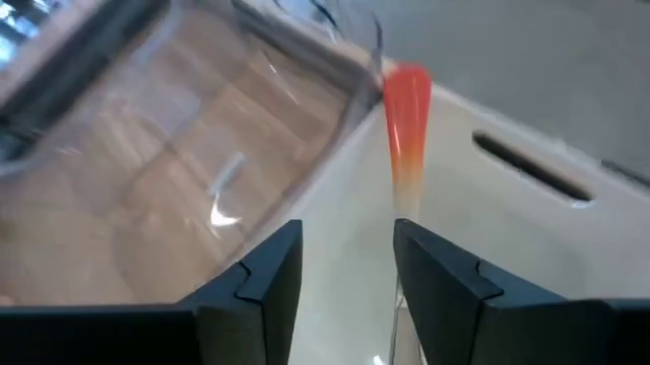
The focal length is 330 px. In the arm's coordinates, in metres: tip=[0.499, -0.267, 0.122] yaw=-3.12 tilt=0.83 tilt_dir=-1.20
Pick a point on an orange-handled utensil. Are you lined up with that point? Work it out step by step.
Orange-handled utensil: pixel (407, 122)
Where the gripper would land if lowered vertically: (405, 278)
Gap right in the image ≈ 0.018 m
Gap up in the image ≈ 0.063 m
Image right, in the arm's axes = (cos(yaw), sin(yaw)) = (cos(-3.12), sin(-3.12)) = (-1.000, -0.022)
Image up, in the arm's axes = (-sin(yaw), cos(yaw)) = (0.022, -1.000)
Move = gap right × image right + gap up × image up = 0.018 × (-1.000, -0.022) + 0.063 × (0.022, -1.000) = (-0.017, -0.063) m
Target = tip + move = (0.499, -0.267) + (-0.017, -0.063) = (0.482, -0.330) m
Distance to move = √((-0.017)² + (-0.063)²) = 0.065 m
Lined up (within 0.02 m)? 0.065 ≥ 0.02, so no
